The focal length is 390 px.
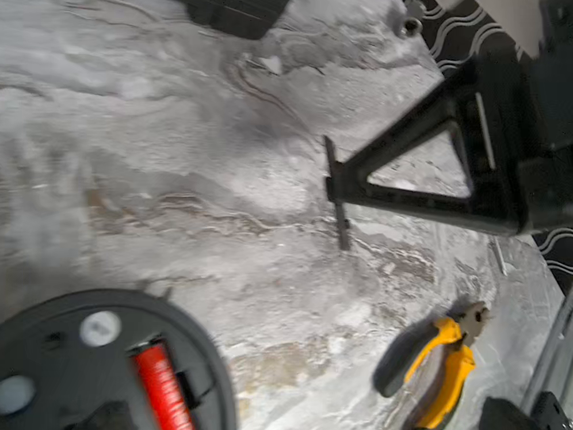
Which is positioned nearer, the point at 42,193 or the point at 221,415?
the point at 221,415

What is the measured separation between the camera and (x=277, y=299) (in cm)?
27.9

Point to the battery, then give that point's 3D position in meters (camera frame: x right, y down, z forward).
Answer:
[169,396], at (-0.051, 0.074, 0.174)

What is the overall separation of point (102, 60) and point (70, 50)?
0.060ft

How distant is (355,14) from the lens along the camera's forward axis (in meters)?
0.462

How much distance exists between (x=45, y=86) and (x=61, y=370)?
6.46 inches

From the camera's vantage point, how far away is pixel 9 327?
0.500 feet

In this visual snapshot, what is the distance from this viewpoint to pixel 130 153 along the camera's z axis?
10.07 inches

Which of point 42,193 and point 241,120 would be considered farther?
point 241,120

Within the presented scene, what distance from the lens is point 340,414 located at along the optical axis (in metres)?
0.277

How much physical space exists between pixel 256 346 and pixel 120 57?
20.7 centimetres

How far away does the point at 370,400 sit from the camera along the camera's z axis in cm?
29.4

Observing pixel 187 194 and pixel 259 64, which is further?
pixel 259 64

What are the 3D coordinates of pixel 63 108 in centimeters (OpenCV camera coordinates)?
(-13.4, -6.1, 24.2)

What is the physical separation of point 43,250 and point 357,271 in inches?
8.82

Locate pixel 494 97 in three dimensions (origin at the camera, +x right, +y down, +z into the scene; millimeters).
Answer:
(91, -48, 161)

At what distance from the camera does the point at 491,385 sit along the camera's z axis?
0.377 metres

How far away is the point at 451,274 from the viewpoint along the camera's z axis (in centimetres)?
40.0
